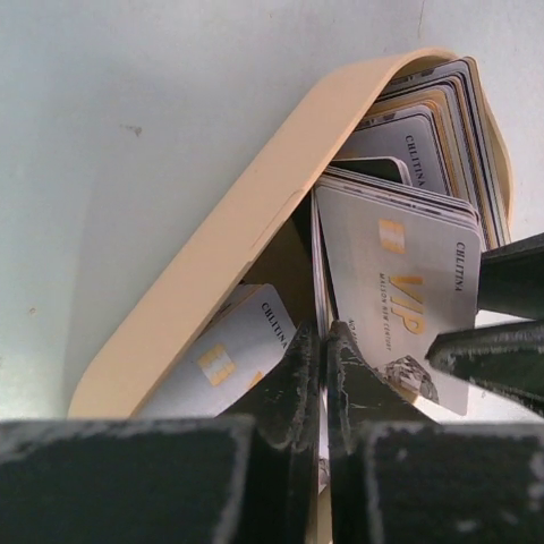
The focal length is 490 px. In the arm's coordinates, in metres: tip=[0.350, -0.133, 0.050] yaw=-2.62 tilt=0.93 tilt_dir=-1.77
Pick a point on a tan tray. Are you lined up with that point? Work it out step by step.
Tan tray: at (149, 342)
Spot straight below the gripper: (248, 301)
Error right in the picture: about -0.048 m
Error up in the picture: about 0.005 m (measured parallel to the ground, though from here the point appears below the landing spot)
Picture right, in the arm's axes = (cos(yaw), sin(yaw)) = (cos(-2.62), sin(-2.62)) = (-0.867, -0.498)
Picture up, in the arm's axes = (-sin(yaw), cos(yaw)) = (0.498, -0.867)
Move = error right * picture right + error up * picture up = -0.048 * (-0.867, -0.498) + 0.005 * (0.498, -0.867) = (0.044, 0.020) m
New position = tip + move = (0.350, -0.133) + (0.044, 0.020) = (0.394, -0.113) m
Distance to move = sqrt(0.044^2 + 0.020^2) = 0.048 m
Lined up (within 0.02 m)? 0.048 >= 0.02, so no
